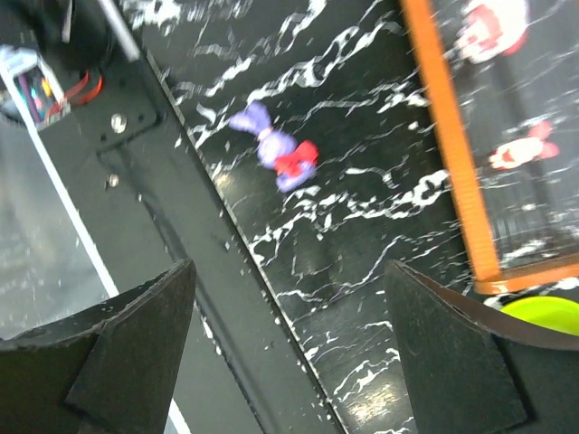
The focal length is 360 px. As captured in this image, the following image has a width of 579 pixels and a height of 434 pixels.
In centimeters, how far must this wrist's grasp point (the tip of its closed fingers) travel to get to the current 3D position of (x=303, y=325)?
19.7

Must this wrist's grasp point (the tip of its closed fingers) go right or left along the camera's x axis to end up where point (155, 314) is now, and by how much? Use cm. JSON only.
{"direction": "left", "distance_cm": 3.9}

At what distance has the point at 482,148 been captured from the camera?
34.1 centimetres

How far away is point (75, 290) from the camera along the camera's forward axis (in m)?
0.329

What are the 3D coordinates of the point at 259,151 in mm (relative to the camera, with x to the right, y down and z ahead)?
(-33, -67, 340)

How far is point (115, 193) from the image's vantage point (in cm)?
33.3

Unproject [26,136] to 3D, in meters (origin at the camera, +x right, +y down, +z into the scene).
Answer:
(-0.258, -0.081, 0.340)

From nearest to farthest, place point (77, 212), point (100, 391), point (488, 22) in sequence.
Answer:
1. point (100, 391)
2. point (488, 22)
3. point (77, 212)

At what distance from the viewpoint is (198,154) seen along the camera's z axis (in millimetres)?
341

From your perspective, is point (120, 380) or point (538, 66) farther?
point (538, 66)

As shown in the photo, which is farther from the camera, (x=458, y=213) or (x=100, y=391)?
(x=458, y=213)

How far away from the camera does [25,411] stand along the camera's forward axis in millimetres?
58

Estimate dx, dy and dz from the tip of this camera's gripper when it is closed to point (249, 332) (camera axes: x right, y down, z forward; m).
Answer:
(-0.039, 0.084, 0.178)

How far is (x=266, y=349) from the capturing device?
1.071 feet

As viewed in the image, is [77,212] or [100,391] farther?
[77,212]

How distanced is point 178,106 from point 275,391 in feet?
0.934

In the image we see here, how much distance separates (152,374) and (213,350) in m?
0.238

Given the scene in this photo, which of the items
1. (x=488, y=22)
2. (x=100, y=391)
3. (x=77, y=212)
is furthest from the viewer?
(x=77, y=212)

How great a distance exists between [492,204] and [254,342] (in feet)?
0.854

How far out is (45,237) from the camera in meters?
0.332

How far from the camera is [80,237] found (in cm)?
33.2

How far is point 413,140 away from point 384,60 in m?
0.085

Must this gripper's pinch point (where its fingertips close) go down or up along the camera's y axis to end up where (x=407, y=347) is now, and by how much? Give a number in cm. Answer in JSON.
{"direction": "down", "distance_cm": 2.3}

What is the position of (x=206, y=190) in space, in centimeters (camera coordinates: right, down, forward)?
(-8.2, -2.9, 33.7)

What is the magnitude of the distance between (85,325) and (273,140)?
0.254m

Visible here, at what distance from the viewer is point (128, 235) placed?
0.331 metres

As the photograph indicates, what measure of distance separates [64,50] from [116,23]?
0.079 m
